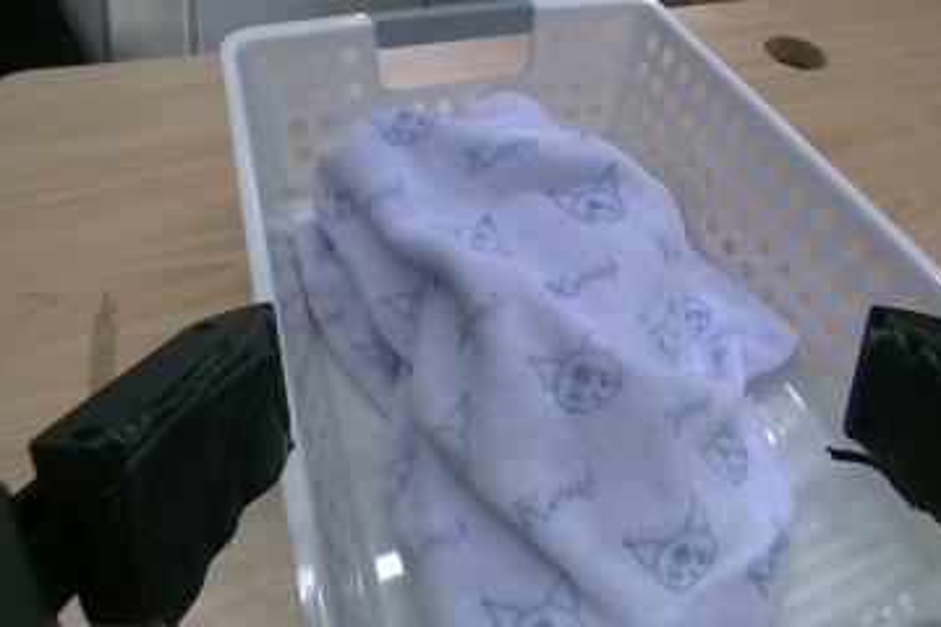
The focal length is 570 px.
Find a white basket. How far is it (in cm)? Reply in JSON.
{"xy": [623, 77], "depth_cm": 31.1}
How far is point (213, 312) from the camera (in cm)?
24.9
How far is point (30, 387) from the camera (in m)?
0.220
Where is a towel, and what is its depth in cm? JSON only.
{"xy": [550, 346], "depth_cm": 17.0}
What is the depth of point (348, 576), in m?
0.160
